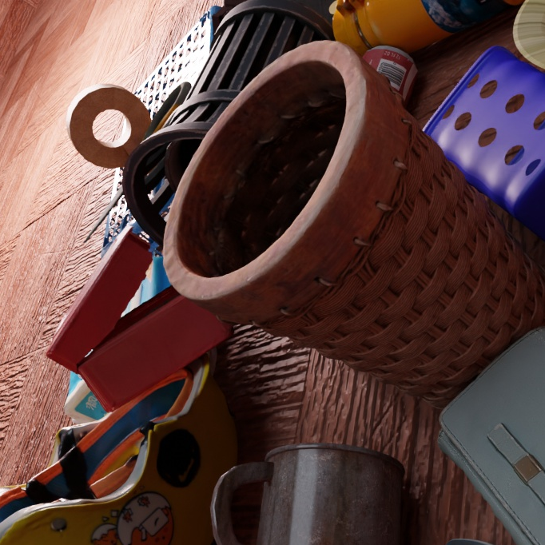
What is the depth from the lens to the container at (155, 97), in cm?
90.8
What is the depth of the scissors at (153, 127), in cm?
82.6
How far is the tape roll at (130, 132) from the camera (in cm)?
85.0
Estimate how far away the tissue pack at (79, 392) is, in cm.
80.4
